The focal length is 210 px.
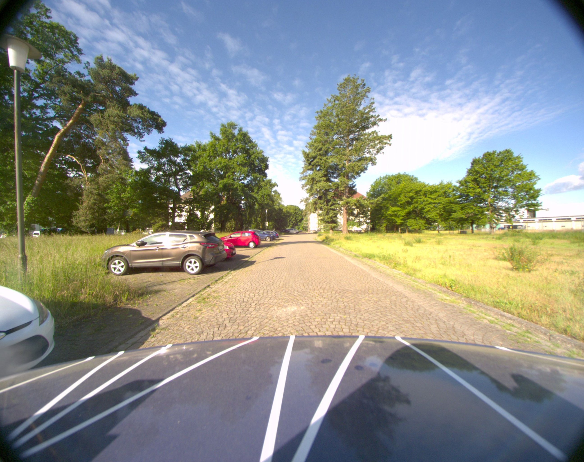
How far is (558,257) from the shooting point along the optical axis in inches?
403

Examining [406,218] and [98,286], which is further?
[406,218]

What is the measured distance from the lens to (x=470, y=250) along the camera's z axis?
505 inches

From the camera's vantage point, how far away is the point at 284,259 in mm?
11264

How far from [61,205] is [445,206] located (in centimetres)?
5645

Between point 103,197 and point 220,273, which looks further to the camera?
point 103,197

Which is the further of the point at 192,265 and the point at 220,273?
the point at 220,273

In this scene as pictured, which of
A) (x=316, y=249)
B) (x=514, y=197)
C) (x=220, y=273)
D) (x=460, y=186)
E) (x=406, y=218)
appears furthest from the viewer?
(x=406, y=218)

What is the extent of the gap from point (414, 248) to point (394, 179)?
174 ft

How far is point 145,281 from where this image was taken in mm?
7035

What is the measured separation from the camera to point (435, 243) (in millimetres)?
19084

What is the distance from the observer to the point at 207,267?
7.37 m

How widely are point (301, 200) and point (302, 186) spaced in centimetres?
288

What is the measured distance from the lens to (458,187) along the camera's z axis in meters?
31.4

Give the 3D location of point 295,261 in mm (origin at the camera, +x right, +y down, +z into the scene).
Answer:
(132, 1424, 10307)

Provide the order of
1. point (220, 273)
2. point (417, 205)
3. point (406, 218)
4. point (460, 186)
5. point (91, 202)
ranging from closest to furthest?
point (220, 273) < point (91, 202) < point (460, 186) < point (417, 205) < point (406, 218)

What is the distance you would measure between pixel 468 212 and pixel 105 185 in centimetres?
4470

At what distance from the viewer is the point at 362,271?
8.06 meters

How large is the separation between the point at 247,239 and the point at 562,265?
17.3 m

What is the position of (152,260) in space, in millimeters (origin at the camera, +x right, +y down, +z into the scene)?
(-4932, 945, 7199)

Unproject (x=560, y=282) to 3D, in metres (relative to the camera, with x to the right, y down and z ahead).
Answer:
(7.21, 1.34, 5.54)

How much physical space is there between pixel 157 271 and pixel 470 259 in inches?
537

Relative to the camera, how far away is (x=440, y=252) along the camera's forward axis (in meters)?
12.7
